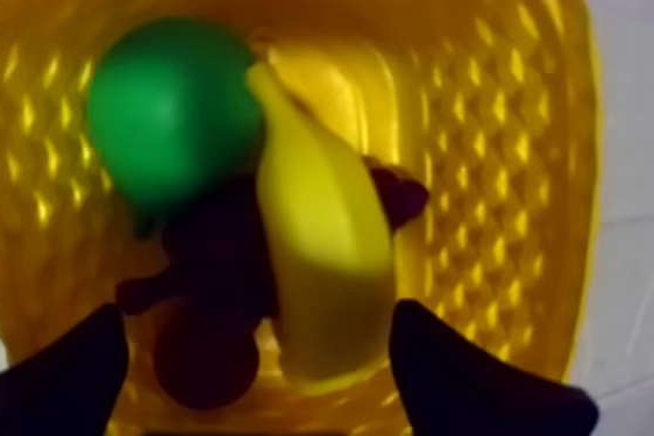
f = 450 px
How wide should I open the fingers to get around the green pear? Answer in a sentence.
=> The breadth of the green pear is about 6 cm.
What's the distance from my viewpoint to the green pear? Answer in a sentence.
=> Looking through the camera, the green pear is about 13 cm away.
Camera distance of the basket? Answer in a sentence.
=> Along the camera's viewing axis, the basket is 16 cm out.
